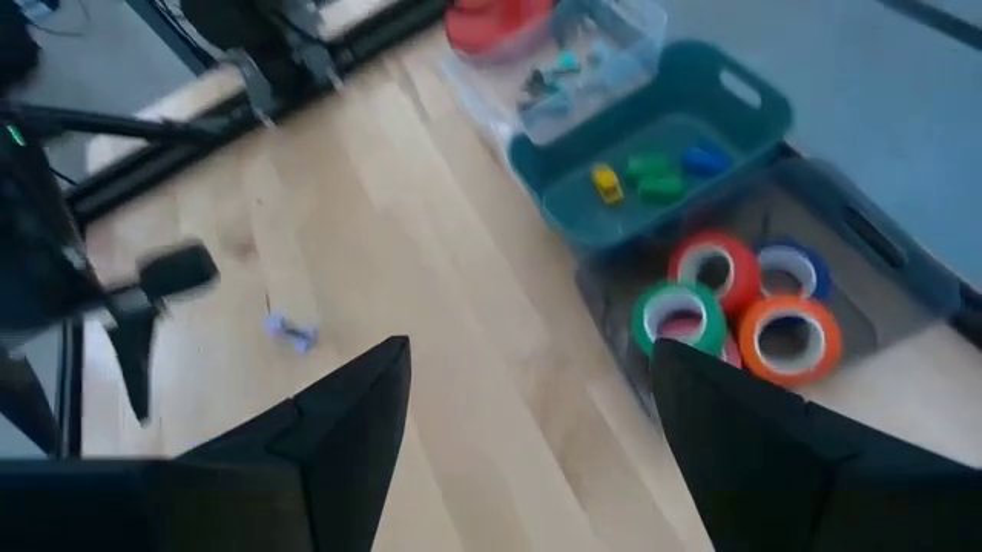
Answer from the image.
Q1. In the photo, compared with the tape, is the teal bin seen at (x=708, y=101) down or up?
A) down B) up
A1. B)

Q2. Which way along the left-right axis of the frame is the tape from the hand?
A) left B) right
A2. B)

Q3. Please indicate whether the robot's gripper is to the left or right of the teal bin seen at (x=708, y=101) in the image.
A) left B) right
A3. A)

